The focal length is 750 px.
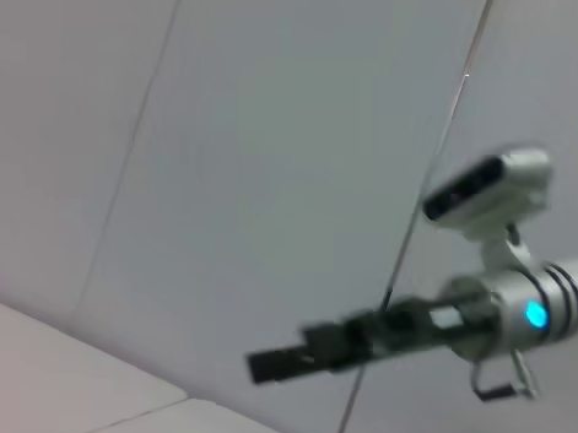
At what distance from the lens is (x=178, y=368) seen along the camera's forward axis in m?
0.852

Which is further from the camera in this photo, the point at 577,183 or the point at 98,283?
the point at 98,283

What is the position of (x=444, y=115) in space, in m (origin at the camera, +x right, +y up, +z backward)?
(0.158, 0.102, -0.761)

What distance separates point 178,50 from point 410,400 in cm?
47.0

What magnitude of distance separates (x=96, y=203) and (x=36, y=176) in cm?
9.5

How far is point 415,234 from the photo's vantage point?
30.10 inches

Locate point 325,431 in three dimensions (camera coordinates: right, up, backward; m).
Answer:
(0.039, -0.226, -0.788)

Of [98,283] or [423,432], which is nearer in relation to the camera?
[423,432]

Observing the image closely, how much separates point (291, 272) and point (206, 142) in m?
0.181

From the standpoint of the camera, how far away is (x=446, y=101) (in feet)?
2.498

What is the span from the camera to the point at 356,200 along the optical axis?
78.8 centimetres

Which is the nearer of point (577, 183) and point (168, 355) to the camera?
point (577, 183)

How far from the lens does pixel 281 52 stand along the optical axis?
828 mm

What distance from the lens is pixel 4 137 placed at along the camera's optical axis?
0.954m

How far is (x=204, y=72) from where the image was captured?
86.1 cm

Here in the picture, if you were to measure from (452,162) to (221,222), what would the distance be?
26.4 centimetres

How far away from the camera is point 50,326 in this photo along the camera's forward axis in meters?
0.904

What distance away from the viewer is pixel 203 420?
0.764 metres

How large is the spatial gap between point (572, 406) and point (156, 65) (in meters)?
0.580

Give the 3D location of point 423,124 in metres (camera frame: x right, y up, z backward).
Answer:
(0.138, 0.094, -0.767)

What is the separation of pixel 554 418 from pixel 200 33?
21.91 inches
